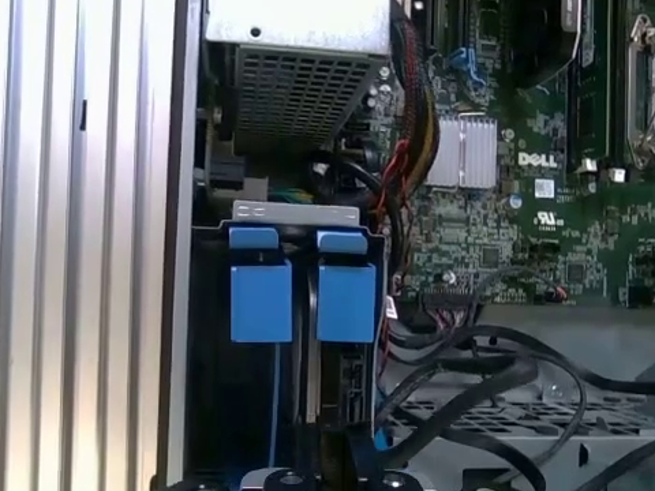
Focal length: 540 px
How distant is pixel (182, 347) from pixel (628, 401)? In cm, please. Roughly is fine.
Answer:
29 cm
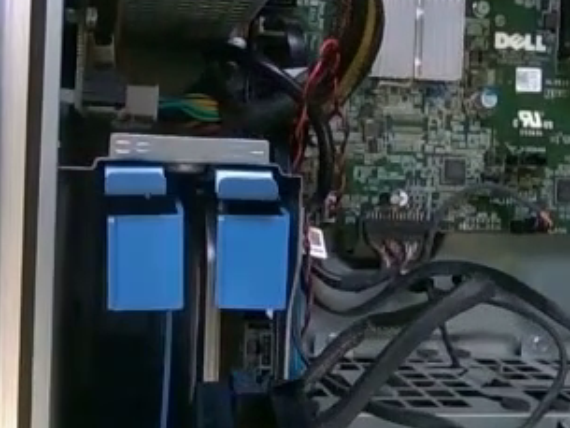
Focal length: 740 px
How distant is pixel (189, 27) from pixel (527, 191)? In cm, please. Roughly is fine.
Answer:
19 cm
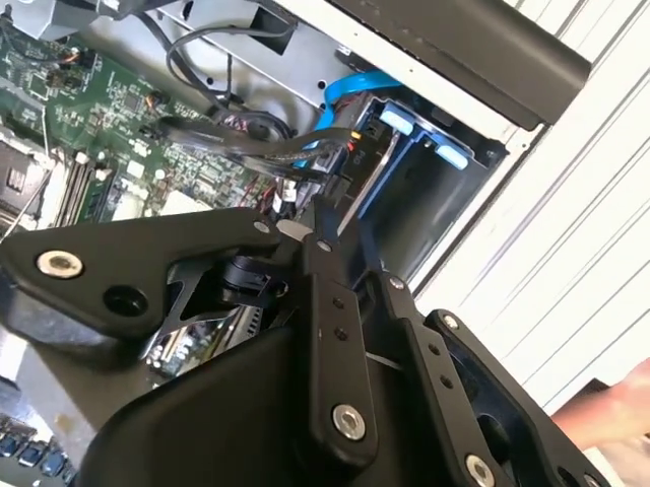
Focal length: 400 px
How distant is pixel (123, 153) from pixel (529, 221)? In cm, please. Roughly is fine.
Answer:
37 cm
